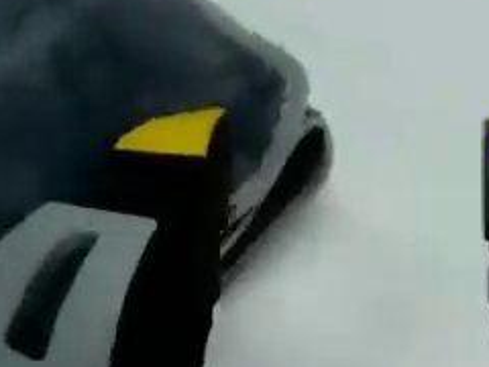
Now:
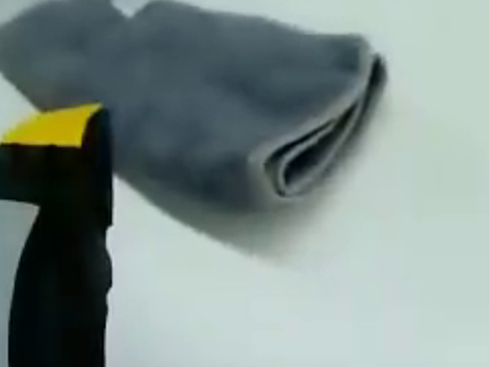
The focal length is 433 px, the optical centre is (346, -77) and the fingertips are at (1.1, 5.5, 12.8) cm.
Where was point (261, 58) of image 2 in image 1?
[135, 44]
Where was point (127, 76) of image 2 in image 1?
out of view
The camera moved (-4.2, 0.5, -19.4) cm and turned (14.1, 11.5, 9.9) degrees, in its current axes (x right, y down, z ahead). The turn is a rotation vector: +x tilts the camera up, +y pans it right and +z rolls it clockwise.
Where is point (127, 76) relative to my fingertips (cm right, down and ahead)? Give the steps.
In image 1: out of view, so can't triangulate
Estimated depth ≈ 27.5 cm
Right of the camera ≈ -16.2 cm
Down from the camera ≈ 11.3 cm
Offset = (right, down, depth) − fingertips = (-16.2, 11.3, 27.5) − (1.1, 5.5, 12.8) = (-17.3, 5.8, 14.7) cm
Between the fingers? no
